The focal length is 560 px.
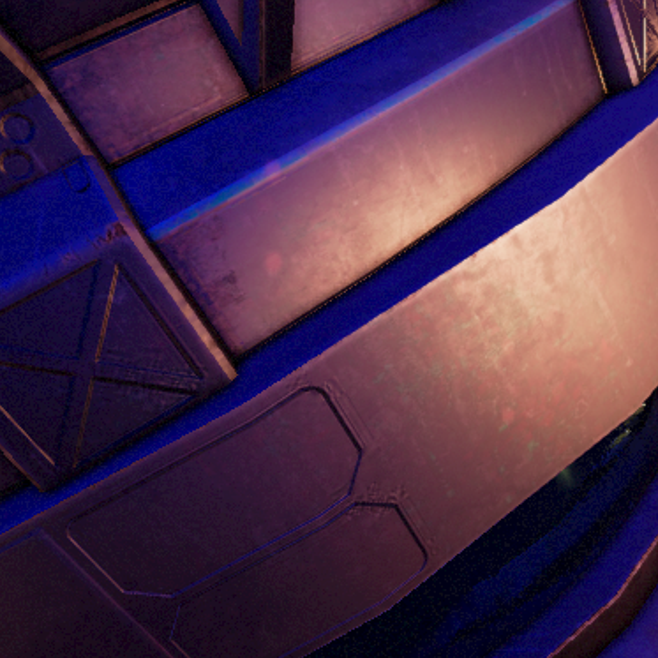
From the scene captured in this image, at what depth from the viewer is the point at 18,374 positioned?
119 centimetres

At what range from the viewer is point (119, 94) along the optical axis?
132cm

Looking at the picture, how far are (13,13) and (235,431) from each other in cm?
88

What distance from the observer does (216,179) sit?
1292 mm

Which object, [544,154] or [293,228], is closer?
[293,228]

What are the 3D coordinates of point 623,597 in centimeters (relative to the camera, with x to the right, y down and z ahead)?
(134, 121, 243)

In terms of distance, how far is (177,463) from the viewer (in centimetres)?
118

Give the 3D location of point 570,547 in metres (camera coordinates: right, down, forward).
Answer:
(1.13, 1.02, 2.52)

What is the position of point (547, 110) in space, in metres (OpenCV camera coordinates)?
(0.66, -0.66, 1.60)

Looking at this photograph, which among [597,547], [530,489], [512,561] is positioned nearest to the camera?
[530,489]

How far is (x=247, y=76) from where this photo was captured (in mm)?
1341

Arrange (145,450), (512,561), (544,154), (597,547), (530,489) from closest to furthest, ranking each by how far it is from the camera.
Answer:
(145,450)
(530,489)
(544,154)
(512,561)
(597,547)

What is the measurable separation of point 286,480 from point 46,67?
1.01 meters

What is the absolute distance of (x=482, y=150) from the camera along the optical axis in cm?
149

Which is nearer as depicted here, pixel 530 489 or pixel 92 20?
pixel 92 20

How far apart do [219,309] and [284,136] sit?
426 mm

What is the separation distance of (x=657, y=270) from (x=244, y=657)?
1417 millimetres

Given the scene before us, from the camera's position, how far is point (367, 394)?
3.97 feet

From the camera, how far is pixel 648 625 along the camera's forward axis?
96.3 inches

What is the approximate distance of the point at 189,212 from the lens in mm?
1265

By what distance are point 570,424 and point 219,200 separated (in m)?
1.02

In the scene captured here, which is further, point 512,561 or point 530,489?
point 512,561

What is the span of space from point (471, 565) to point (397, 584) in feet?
3.83
